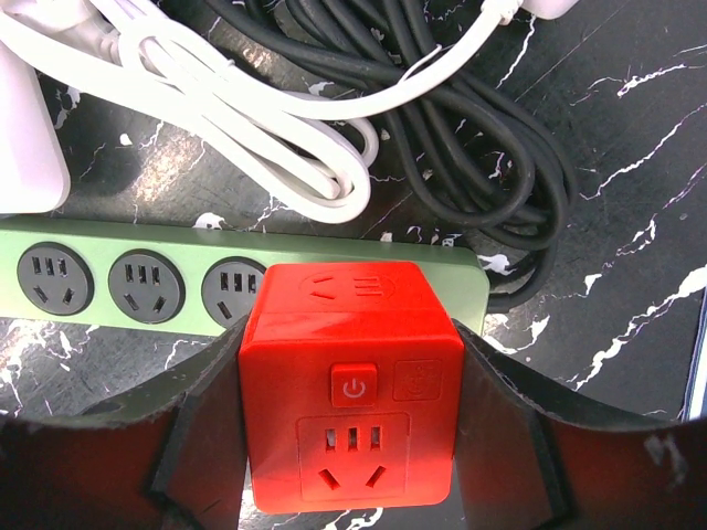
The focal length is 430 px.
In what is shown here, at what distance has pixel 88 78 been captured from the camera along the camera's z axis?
166mm

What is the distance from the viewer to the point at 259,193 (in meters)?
0.212

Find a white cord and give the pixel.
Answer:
(221, 99)

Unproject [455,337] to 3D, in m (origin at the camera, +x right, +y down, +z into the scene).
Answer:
(0.025, 0.017, 0.109)

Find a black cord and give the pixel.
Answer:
(521,159)

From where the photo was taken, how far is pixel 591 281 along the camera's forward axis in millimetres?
212

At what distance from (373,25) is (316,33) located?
23mm

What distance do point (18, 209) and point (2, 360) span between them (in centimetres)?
12.8

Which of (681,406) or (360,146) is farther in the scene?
(681,406)

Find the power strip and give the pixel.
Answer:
[122,248]

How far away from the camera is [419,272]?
0.149 metres

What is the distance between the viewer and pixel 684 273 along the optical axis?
0.208 metres

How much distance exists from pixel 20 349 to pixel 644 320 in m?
0.346

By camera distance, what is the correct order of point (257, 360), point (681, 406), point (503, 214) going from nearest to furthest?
point (257, 360), point (503, 214), point (681, 406)

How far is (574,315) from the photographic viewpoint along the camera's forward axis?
0.219 meters

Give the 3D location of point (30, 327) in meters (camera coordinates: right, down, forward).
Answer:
(-0.189, 0.033, 0.247)

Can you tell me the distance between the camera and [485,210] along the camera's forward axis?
17.7 centimetres

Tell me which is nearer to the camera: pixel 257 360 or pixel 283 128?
pixel 257 360

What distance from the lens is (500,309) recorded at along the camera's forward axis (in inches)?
8.08

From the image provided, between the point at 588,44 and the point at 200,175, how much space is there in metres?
0.184

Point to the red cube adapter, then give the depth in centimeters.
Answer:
(348,381), 10.7 centimeters
